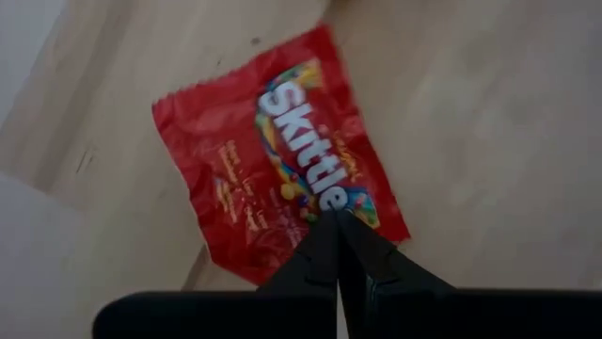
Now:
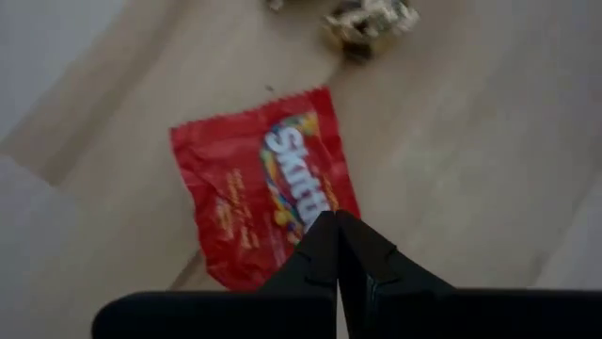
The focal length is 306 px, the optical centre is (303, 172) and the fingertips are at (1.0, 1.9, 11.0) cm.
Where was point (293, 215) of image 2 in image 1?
[303, 186]
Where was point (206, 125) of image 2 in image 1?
[188, 95]
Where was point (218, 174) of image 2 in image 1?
[211, 150]
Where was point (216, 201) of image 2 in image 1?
[214, 181]
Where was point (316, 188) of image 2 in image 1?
[326, 152]
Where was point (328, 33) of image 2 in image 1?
out of view
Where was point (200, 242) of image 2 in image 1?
[201, 230]
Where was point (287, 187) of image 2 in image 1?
[291, 155]
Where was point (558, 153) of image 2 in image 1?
out of view
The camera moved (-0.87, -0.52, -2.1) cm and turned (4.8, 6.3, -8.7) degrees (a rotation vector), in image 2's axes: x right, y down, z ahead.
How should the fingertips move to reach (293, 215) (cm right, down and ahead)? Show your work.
Same point in image 1: (303, 186)
Lens distortion: small
Corrected for the turn = (303, 186) rotated by (-4.8, -6.3, 8.7) degrees = (265, 209)
Disparity in x = 265 − 293 = -28 px
Pixels from centre = 265 − 303 = -38 px
Depth = (focal length × move right − pixels from centre × move ahead) ÷ disparity = (306 × (-0.87) − (-38) × (-2.1)) ÷ (-28) = (-266.22 − 79.8) ÷ (-28) = -346.02 ÷ (-28) = 12.4 cm
Right of the camera = (x − centre x) × depth ÷ focal length = (293 − 303) × 12.4 ÷ 306 = -0.4 cm
Down from the camera = (y − centre y) × depth ÷ focal length = (215 − 172) × 12.4 ÷ 306 = 1.7 cm
From the fingertips = (right, down, depth) − fingertips = (-0.4, 1.7, 12.4) − (1.0, 1.9, 11.0) = (-1.4, -0.2, 1.4) cm
Between the fingers? maybe
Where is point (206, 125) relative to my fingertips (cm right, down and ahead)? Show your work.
Same point in image 1: (188, 95)
Lens distortion: small
Corrected for the turn = (188, 95) rotated by (-4.8, -6.3, 8.7) degrees = (162, 99)
Disparity in x = 162 − 206 = -44 px
Pixels from centre = 162 − 303 = -141 px
Depth = (focal length × move right − pixels from centre × move ahead) ÷ disparity = (306 × (-0.87) − (-141) × (-2.1)) ÷ (-44) = (-266.22 − 296.1) ÷ (-44) = -562.32 ÷ (-44) = 12.8 cm
Right of the camera = (x − centre x) × depth ÷ focal length = (206 − 303) × 12.8 ÷ 306 = -4.1 cm
Down from the camera = (y − centre y) × depth ÷ focal length = (125 − 172) × 12.8 ÷ 306 = -2.0 cm
From the fingertips = (right, down, depth) − fingertips = (-4.1, -2.0, 12.8) − (1.0, 1.9, 11.0) = (-5.1, -3.9, 1.8) cm
Between the fingers? no
